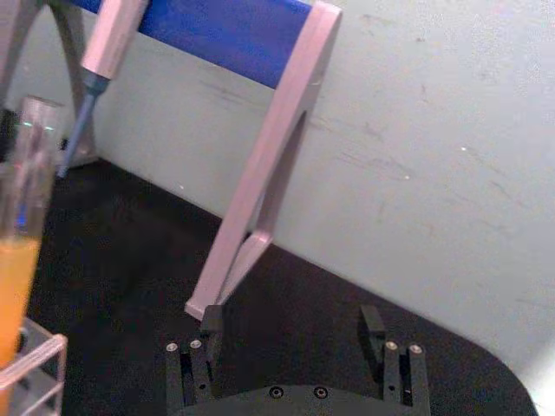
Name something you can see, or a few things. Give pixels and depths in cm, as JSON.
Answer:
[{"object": "tube", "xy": [19, 235], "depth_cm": 15.0}]

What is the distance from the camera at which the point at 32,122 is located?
138mm

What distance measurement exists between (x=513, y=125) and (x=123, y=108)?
471mm

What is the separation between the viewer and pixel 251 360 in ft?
0.949

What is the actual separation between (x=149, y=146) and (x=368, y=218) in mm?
312

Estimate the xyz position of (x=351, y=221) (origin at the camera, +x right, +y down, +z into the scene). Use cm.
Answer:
(9.4, 1.6, 42.2)

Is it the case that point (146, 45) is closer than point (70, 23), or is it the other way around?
point (70, 23)

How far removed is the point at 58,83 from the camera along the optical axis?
0.495 m

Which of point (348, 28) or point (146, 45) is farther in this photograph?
point (146, 45)

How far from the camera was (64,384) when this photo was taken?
227 millimetres

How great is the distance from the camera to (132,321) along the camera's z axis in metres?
0.284

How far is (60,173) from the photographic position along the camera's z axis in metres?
0.306

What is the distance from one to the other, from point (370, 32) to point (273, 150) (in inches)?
7.22

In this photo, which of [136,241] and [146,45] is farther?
[146,45]

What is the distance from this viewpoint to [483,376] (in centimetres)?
37.2

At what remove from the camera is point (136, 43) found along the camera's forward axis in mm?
437

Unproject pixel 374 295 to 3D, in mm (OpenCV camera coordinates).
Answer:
(127, 111, 435)

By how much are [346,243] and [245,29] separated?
27.3cm
